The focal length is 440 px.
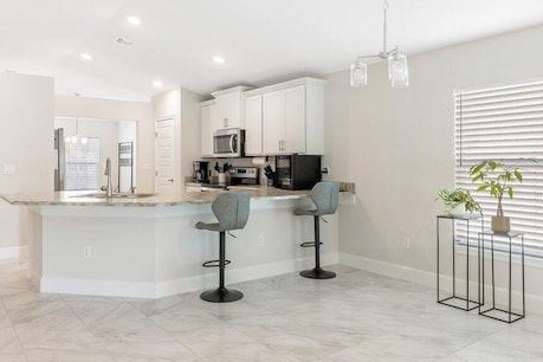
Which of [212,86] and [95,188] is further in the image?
[95,188]

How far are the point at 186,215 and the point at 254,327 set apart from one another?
53.7 inches

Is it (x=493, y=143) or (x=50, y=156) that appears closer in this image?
(x=493, y=143)

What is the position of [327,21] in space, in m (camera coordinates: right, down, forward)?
(0.52, -1.50, 4.11)

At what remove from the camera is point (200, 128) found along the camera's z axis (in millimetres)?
7490

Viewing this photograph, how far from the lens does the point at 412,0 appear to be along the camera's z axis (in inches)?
138

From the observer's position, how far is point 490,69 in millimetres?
3972

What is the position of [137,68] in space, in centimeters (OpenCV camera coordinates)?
(-203, -172, 656)

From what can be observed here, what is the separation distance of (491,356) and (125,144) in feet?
30.0

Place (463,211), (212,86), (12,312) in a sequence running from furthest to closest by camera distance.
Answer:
(212,86)
(463,211)
(12,312)

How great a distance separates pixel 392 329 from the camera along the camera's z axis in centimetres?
342

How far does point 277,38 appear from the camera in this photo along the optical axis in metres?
4.69

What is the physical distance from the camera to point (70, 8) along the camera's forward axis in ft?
14.6

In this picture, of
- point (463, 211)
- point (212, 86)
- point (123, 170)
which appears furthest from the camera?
point (123, 170)

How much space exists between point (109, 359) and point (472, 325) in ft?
8.83

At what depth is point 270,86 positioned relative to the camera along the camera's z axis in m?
5.86

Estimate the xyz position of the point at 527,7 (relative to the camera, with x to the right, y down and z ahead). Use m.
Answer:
(1.93, -1.31, 3.35)

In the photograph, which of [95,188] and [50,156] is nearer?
[50,156]

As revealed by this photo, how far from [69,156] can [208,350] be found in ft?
30.5

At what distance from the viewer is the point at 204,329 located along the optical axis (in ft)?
11.0

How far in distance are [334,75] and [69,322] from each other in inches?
154

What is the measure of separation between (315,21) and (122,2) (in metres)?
1.96

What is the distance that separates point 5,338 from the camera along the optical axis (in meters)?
3.08
